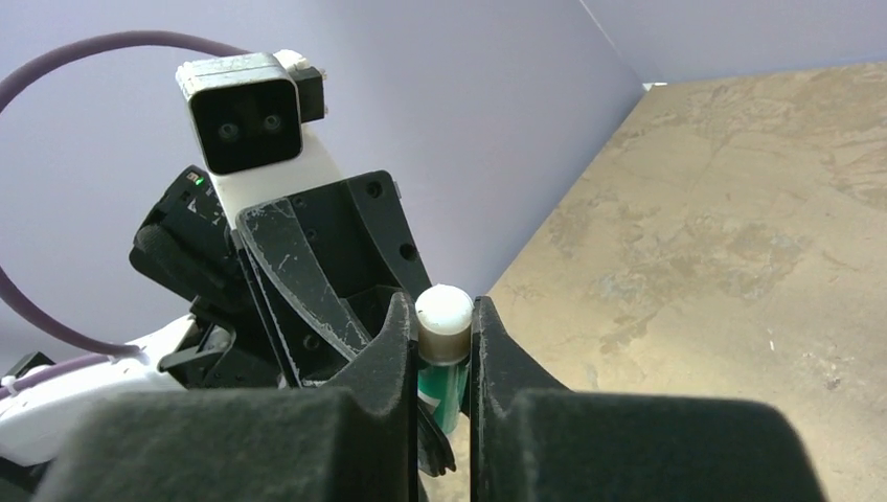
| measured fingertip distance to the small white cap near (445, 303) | 2.3 cm. |
